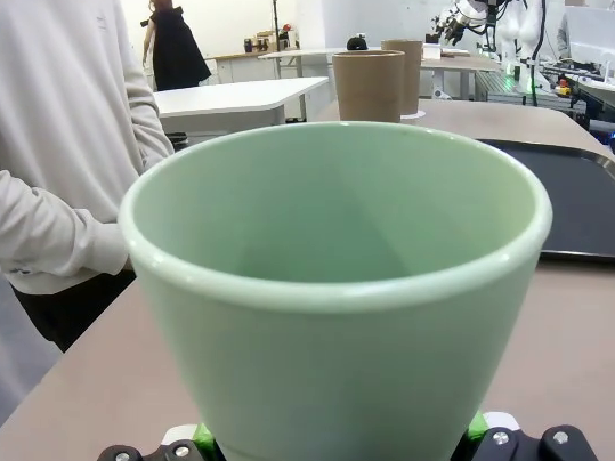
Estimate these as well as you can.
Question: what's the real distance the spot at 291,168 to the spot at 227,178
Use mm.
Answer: Approximately 19 millimeters

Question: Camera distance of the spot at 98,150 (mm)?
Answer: Approximately 528 millimeters

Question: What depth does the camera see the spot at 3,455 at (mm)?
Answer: Approximately 184 millimeters

